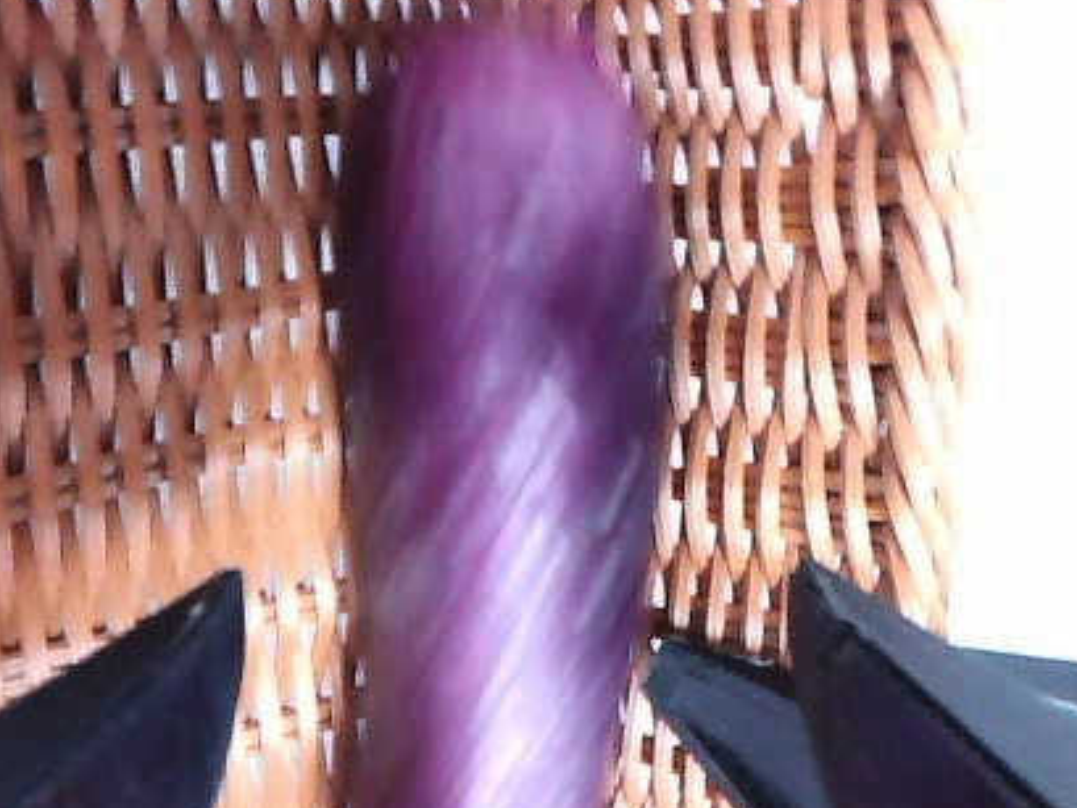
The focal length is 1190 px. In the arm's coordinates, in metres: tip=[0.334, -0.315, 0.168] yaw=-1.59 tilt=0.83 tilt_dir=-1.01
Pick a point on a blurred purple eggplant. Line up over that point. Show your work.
Blurred purple eggplant: at (501, 517)
Where the gripper would land: (519, 604)
Gap right in the image ≈ 0.018 m
Gap up in the image ≈ 0.007 m
Image right, in the arm's axes = (cos(yaw), sin(yaw)) = (cos(-1.59), sin(-1.59)) = (-0.019, -1.000)
Image up, in the arm's axes = (-sin(yaw), cos(yaw)) = (1.000, -0.019)
Move = gap right · image right + gap up · image up = 0.018 · (-0.019, -1.000) + 0.007 · (1.000, -0.019) = (0.007, -0.018) m
New position = tip + move = (0.334, -0.315) + (0.007, -0.018) = (0.341, -0.333) m
Distance to move = √(0.007² + (-0.018)²) = 0.019 m
Lined up already (within 0.02 m)? 0.019 < 0.02, so yes
